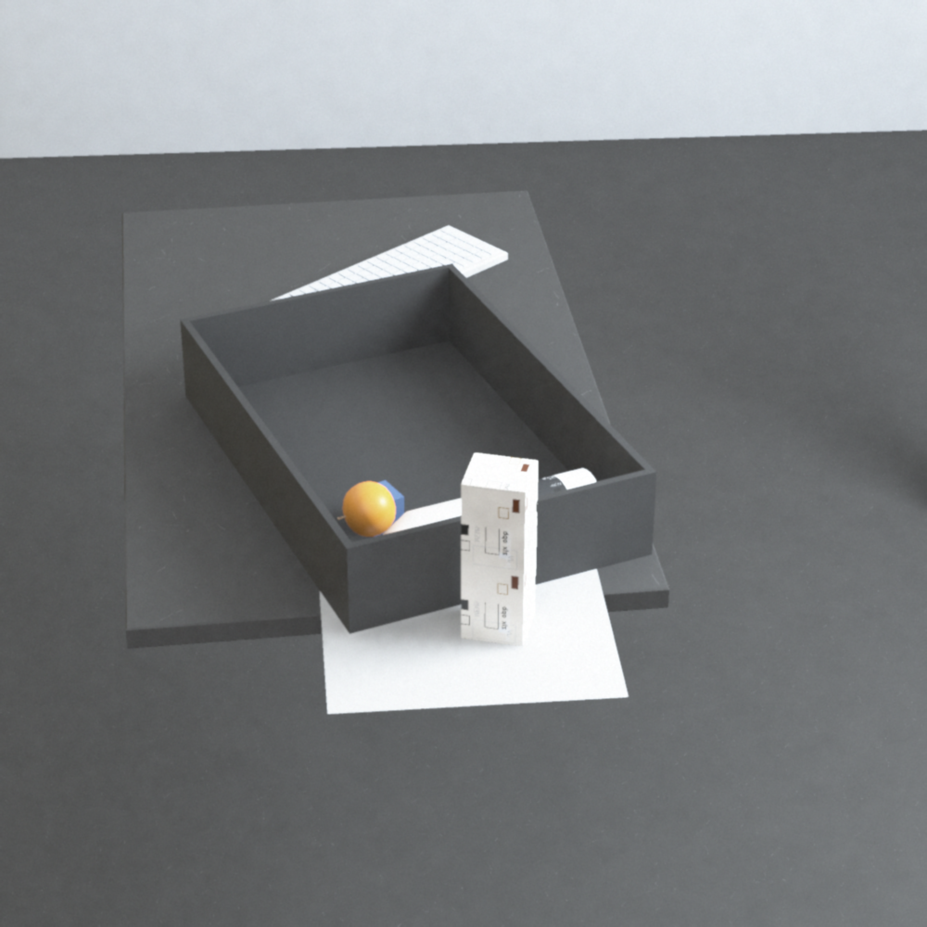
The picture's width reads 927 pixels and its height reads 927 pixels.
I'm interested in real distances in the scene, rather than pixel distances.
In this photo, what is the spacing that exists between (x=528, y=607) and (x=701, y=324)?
215.7 centimetres

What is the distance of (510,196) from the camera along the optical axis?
3.68 meters

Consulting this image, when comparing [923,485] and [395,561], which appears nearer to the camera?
[395,561]

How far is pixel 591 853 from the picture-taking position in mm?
3366

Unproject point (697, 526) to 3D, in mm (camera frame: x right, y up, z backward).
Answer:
(418, -112, -4099)

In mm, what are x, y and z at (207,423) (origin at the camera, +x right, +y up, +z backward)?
(-342, 54, -3068)

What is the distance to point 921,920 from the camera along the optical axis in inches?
127.88

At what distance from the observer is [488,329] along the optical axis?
3124 mm

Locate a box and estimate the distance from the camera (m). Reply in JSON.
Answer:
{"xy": [498, 549], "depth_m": 2.594}

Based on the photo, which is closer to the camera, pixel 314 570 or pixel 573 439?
pixel 314 570

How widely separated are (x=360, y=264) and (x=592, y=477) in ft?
2.56

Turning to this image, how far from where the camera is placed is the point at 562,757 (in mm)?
3551

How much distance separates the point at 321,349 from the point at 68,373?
4.912ft

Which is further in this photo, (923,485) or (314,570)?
(923,485)

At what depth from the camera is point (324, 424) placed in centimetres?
307.5

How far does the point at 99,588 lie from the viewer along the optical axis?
3935 mm

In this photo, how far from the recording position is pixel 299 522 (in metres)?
2.77

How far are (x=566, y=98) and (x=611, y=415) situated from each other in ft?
4.23
